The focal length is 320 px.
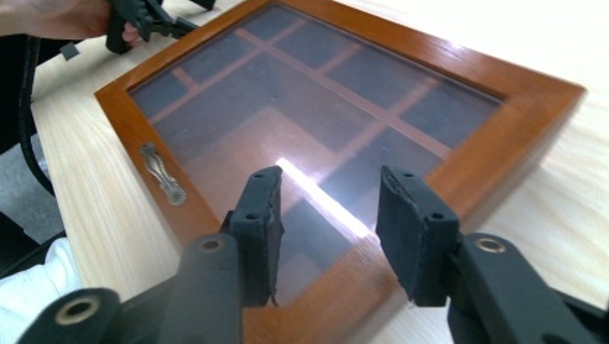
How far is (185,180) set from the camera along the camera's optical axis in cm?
18.4

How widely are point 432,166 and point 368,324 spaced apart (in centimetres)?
8.1

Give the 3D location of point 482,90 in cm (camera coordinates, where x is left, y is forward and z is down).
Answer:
(-9.9, 17.7, -4.6)

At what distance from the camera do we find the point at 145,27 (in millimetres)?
331

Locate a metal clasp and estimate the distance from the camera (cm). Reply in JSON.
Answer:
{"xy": [164, 173], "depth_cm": 18.9}

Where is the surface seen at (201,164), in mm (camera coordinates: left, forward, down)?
(64, 197, -4)

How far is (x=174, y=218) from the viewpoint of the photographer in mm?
169

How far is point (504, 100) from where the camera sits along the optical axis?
0.168m

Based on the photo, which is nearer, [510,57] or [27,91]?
[510,57]

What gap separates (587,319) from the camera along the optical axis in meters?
0.059

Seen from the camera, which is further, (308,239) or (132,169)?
(132,169)

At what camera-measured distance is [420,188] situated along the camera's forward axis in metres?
0.086

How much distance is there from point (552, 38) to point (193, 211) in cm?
31.1

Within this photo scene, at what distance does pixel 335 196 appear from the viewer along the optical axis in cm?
16.3

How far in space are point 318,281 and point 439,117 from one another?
11.2 cm

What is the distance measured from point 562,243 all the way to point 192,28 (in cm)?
37.6

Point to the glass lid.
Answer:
[286,92]

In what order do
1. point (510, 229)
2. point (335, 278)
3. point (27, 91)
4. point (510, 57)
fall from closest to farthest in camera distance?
point (335, 278)
point (510, 229)
point (510, 57)
point (27, 91)

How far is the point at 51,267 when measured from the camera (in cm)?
33.5
